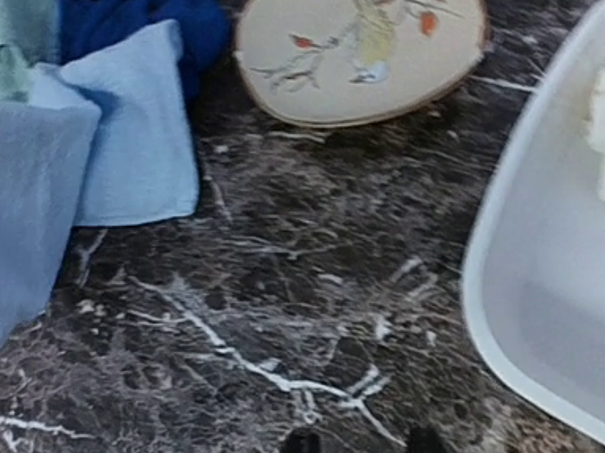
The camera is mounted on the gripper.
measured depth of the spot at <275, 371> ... 34 centimetres
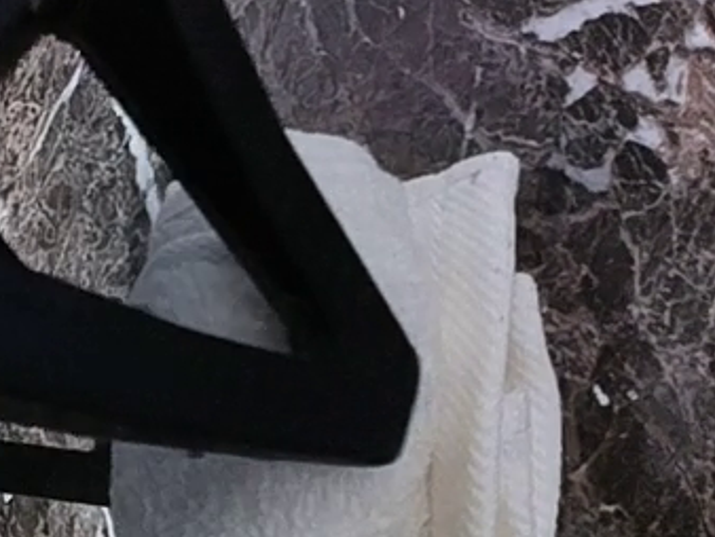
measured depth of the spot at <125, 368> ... 6 centimetres
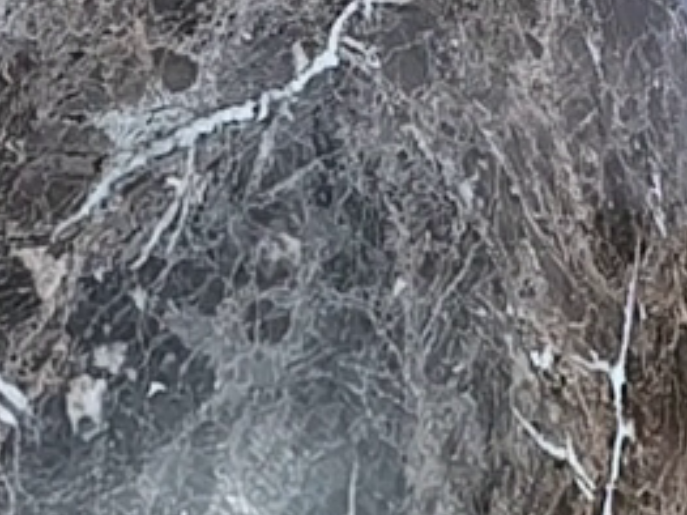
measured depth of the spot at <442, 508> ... 31 centimetres
